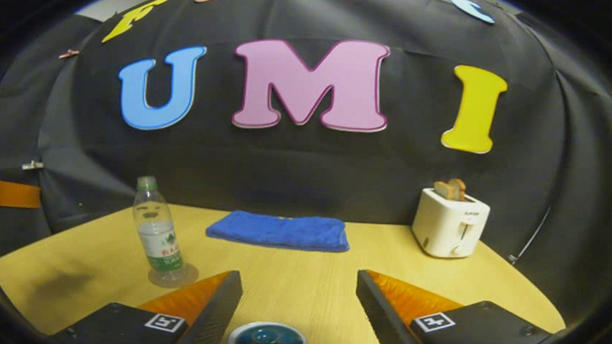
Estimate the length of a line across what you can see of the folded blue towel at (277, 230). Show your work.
True span ≈ 35.4 cm
Opposite edges: (210, 225), (346, 236)
Span in pixels = √((346 − 210)² + (236 − 225)²) = 136 px
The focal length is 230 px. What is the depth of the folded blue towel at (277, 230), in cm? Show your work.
Depth = focal length × true span ÷ span in pixels = 230 × 35.4 ÷ 136 = 59.9 cm
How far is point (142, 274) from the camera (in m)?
0.356
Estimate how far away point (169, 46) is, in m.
0.509
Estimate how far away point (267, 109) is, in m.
0.558
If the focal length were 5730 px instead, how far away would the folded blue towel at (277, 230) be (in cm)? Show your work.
Depth = focal length × true span ÷ span in pixels = 5730 × 35.4 ÷ 136 = 1491.5 cm
